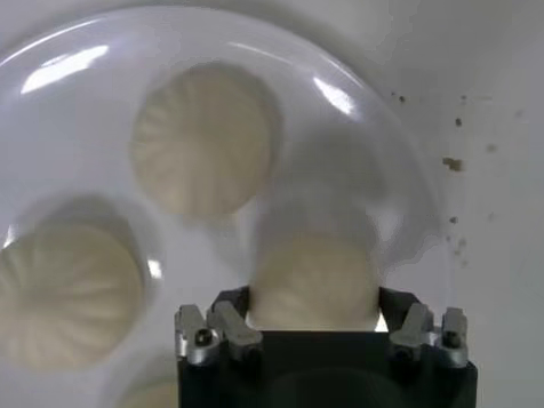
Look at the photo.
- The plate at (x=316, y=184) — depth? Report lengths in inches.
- Roughly 9.4 inches from the viewpoint.
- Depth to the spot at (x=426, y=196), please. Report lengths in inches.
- About 8.8 inches.
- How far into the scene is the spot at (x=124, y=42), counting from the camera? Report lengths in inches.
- 8.3 inches from the camera.
